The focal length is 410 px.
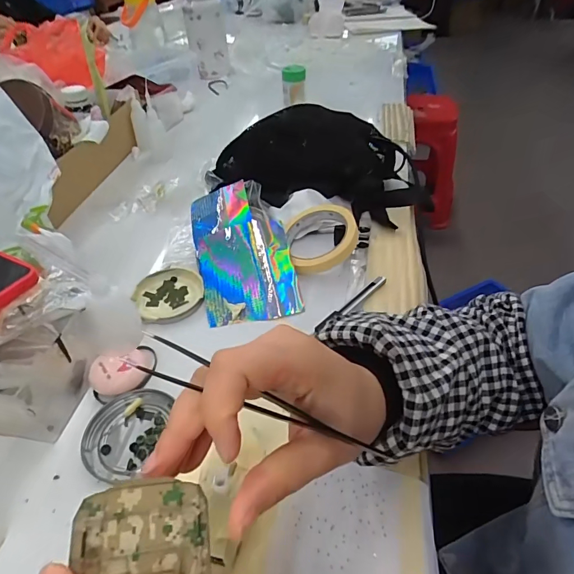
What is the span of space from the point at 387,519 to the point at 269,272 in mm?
262

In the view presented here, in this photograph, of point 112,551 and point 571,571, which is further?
point 571,571

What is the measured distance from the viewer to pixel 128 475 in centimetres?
31.6

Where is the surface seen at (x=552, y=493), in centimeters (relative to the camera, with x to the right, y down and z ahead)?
(16.4, 12.7, 25.1)

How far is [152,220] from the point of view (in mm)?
580

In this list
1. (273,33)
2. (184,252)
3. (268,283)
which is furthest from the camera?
(273,33)

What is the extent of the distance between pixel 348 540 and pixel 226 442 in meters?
0.17

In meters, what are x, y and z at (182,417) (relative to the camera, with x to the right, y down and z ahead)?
(-0.046, 0.058, 0.180)

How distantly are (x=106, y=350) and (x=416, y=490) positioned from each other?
294 millimetres

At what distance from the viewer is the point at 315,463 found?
0.19 metres

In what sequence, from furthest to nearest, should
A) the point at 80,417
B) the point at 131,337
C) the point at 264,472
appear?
1. the point at 131,337
2. the point at 80,417
3. the point at 264,472

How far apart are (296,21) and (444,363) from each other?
6.428 feet

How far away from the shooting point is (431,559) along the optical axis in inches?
10.83

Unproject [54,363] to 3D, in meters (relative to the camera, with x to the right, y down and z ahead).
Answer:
(-0.200, 0.066, 0.350)

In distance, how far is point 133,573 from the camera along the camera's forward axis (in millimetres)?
148

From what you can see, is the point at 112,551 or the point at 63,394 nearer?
the point at 112,551

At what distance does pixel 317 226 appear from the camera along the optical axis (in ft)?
1.74

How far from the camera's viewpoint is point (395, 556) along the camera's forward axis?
0.27m

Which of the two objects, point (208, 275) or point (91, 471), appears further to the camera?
point (208, 275)

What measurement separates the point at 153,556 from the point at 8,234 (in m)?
0.44

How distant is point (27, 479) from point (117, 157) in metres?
0.58

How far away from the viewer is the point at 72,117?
0.61 m

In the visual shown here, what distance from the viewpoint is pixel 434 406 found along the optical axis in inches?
9.48
